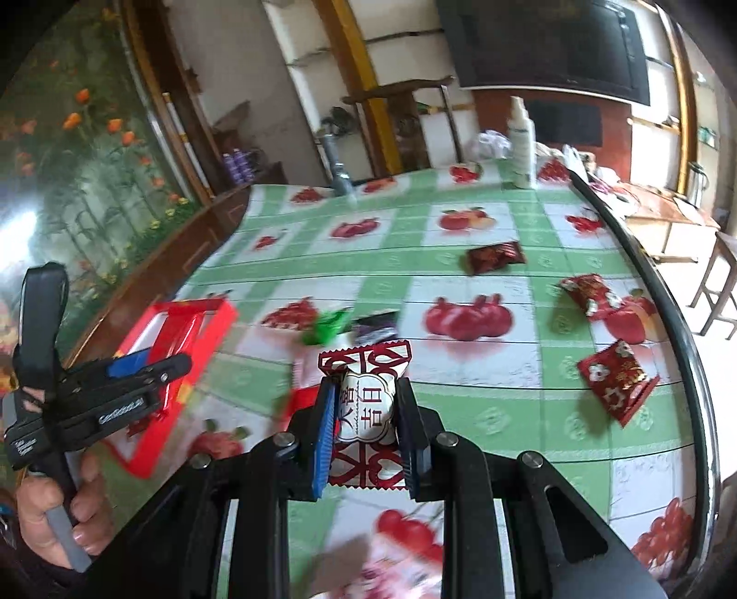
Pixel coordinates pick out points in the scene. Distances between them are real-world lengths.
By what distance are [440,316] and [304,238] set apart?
1.064 ft

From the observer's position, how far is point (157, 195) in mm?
1060

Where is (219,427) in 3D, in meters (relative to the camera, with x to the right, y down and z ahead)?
(-0.147, 0.116, 0.243)

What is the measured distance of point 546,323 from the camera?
22.5cm

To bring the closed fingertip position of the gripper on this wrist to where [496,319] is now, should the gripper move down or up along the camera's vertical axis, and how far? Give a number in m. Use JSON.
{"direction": "up", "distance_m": 0.030}

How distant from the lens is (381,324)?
0.875ft

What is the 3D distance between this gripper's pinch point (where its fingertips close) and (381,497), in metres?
0.099

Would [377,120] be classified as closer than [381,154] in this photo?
Yes

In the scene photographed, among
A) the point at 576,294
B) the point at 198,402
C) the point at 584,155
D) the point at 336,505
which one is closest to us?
the point at 336,505

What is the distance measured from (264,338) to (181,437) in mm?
156

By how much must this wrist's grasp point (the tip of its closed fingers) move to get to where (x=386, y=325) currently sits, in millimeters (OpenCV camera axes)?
(19, -24, 132)

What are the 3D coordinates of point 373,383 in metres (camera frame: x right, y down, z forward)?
(0.003, 0.028, 0.109)

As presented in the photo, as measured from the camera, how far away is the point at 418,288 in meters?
0.312

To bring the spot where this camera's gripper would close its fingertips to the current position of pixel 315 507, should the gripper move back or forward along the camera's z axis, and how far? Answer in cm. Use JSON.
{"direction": "forward", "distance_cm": 4.1}

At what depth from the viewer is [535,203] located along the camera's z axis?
38.4 centimetres

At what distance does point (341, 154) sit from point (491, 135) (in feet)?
2.735

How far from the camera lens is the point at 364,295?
0.328 meters

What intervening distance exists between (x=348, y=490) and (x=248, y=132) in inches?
79.76

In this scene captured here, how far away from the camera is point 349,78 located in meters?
1.099

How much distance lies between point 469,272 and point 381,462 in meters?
0.260

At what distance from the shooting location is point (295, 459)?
2.90 inches

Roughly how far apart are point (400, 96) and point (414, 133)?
0.168m

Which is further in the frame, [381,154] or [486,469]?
[381,154]

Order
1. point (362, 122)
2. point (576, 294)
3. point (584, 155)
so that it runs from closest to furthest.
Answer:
point (576, 294)
point (362, 122)
point (584, 155)

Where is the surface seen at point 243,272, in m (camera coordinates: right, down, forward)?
(-0.219, -0.072, 0.477)

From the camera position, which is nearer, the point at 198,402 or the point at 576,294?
the point at 576,294

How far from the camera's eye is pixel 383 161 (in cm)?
139.6
